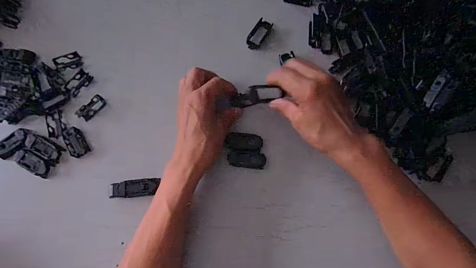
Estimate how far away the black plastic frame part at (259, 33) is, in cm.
40.2
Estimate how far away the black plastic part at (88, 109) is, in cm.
37.1
